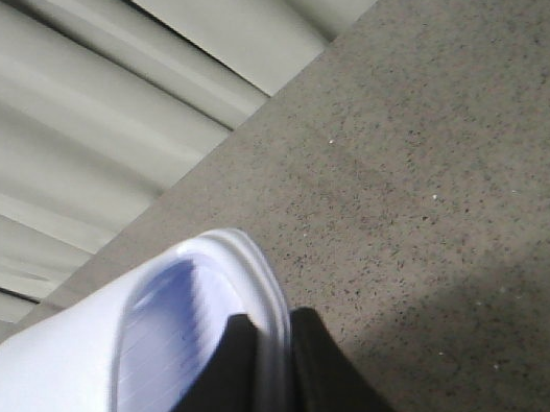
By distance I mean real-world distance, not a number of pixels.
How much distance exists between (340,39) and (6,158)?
0.460 meters

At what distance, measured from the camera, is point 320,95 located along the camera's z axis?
53.6cm

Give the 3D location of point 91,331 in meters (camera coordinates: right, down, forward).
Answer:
(-0.059, 0.040, 0.163)

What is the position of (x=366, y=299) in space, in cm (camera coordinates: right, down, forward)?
(6.6, 6.8, 36.7)

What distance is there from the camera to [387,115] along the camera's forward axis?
0.440 metres

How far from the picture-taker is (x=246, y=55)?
57.5cm

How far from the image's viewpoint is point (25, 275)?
36.94 inches

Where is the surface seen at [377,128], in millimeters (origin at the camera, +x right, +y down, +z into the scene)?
(88, -67, 442)

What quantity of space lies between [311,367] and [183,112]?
23.27 inches

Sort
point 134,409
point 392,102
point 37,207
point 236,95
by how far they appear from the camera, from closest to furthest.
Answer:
1. point 134,409
2. point 392,102
3. point 236,95
4. point 37,207

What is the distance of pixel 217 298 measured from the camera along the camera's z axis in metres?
0.156

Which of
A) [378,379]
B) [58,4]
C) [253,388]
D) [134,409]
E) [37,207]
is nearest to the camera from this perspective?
[253,388]

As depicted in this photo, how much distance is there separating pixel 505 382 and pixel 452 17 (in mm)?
300

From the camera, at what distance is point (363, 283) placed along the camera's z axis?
14.82 inches

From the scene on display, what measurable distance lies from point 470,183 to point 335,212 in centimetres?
12.4

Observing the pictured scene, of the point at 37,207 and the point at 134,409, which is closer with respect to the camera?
the point at 134,409

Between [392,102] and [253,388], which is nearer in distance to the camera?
[253,388]

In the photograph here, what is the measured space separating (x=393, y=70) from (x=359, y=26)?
0.103m

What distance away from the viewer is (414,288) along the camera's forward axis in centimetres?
33.9

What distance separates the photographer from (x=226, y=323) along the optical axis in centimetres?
10.6

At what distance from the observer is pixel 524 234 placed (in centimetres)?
29.8

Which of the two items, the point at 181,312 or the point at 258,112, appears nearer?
the point at 181,312

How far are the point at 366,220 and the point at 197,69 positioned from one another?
0.299 metres
